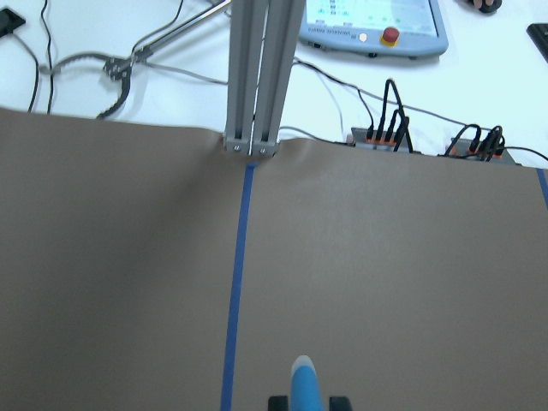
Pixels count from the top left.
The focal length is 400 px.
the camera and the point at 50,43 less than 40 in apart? yes
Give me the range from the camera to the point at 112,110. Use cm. 62.6 cm
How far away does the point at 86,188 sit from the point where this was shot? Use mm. 457 mm
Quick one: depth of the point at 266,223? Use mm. 462 mm
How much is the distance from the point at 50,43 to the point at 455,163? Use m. 0.701 m
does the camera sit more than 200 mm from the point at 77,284 yes
